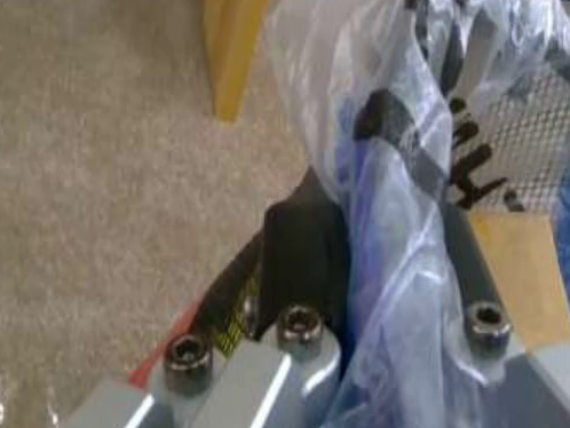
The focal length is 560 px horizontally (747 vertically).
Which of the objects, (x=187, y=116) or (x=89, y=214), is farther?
(x=187, y=116)

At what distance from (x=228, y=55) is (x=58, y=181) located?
21.4 centimetres

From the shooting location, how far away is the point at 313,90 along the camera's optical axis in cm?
13.6

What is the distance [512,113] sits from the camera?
0.624 feet

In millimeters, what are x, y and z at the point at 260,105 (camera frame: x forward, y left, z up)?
(728, 32, 107)

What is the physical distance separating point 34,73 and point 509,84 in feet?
1.89

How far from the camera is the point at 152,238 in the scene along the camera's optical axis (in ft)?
1.86

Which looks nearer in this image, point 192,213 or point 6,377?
point 6,377

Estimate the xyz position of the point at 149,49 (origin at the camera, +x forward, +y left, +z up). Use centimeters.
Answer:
(71.1, 17.3, 15.8)

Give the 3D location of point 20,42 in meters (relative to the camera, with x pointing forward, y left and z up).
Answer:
(0.644, 0.305, 0.148)

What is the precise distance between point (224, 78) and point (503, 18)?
0.53 metres

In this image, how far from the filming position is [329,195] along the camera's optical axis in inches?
5.00

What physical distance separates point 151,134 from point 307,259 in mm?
556

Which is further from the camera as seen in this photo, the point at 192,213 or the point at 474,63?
the point at 192,213

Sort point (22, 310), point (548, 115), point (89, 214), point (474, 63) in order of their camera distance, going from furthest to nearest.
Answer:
point (89, 214), point (22, 310), point (548, 115), point (474, 63)

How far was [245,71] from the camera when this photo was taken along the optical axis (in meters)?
0.65

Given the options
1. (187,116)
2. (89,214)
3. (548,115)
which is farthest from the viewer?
(187,116)

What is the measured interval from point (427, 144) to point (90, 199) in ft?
1.66

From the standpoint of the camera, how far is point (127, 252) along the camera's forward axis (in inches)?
21.69

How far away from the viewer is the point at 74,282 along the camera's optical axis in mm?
517

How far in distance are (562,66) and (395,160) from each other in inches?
4.00

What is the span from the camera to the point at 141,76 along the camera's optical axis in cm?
68.2

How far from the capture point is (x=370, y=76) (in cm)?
12.1
